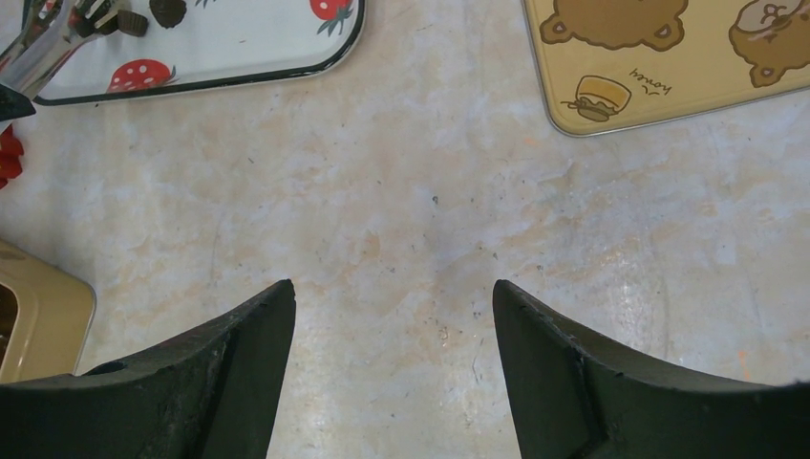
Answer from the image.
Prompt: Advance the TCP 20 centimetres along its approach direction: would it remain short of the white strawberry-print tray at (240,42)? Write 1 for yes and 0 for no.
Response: 1

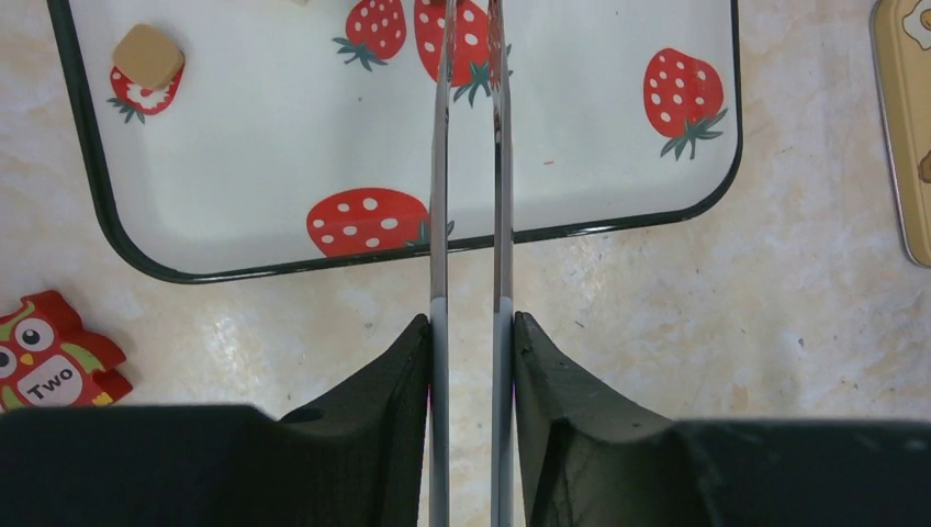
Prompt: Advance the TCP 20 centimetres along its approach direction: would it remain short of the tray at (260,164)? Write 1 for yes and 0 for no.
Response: 0

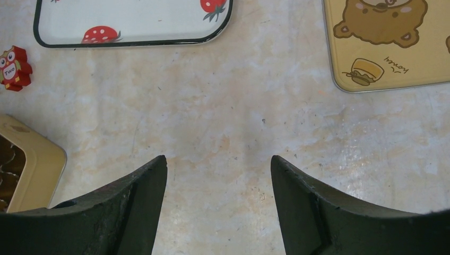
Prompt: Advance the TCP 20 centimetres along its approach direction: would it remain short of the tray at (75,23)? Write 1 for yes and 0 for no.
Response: 1

